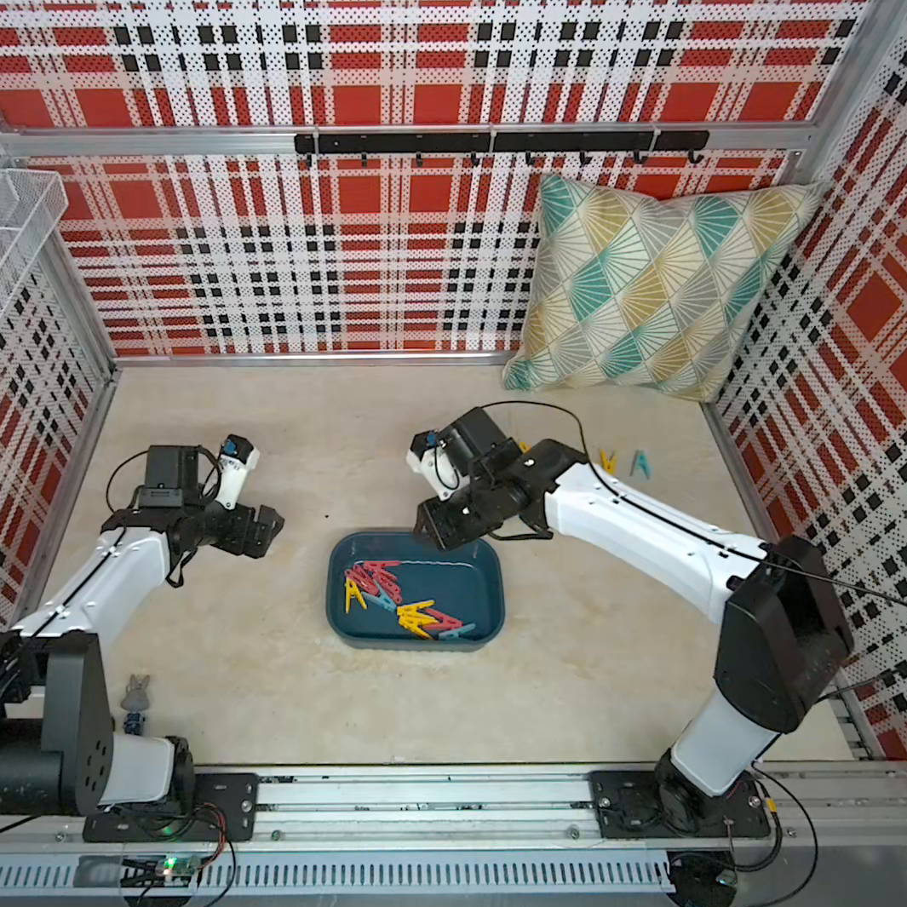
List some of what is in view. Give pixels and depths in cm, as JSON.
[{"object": "patterned green yellow pillow", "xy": [633, 294], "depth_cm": 96.5}, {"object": "grey rabbit figurine", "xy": [135, 699], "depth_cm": 81.4}, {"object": "pink clothespin in tray", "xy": [372, 576], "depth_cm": 93.6}, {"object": "yellow clothespin in tray", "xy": [412, 617], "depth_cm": 89.7}, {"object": "aluminium base rail", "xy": [359, 845], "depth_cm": 73.9}]
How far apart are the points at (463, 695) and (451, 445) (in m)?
0.375
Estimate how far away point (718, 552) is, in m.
0.491
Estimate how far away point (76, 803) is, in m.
0.423
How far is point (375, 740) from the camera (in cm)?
80.3
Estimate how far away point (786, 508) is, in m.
1.026
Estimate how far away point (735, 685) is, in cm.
48.8
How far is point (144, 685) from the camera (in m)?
0.837
